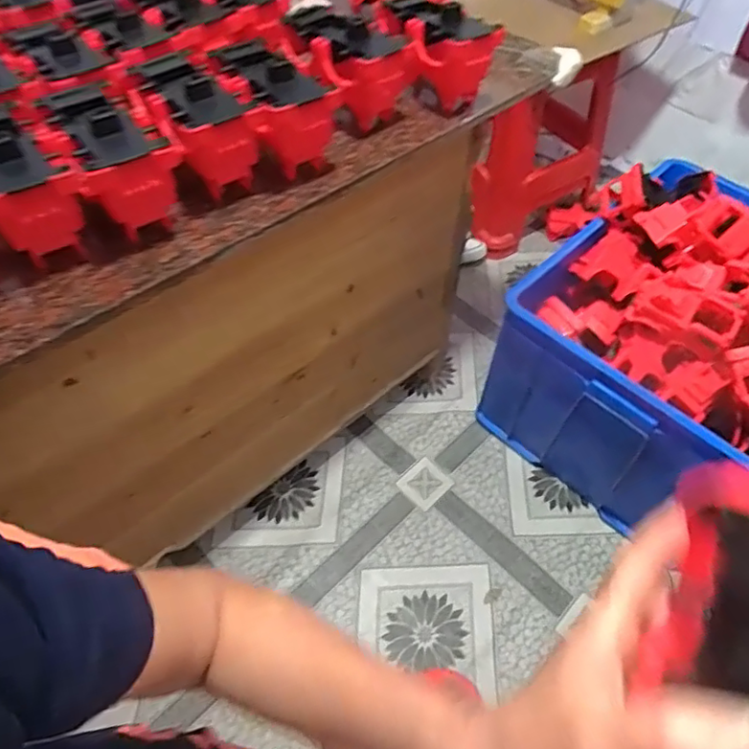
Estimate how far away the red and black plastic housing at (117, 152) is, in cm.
52.9
